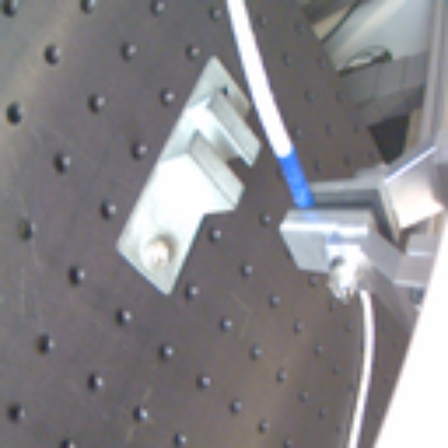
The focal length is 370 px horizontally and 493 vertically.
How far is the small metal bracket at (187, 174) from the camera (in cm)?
15.7
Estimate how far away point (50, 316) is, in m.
0.13
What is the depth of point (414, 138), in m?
0.94
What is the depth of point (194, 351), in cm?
17.1
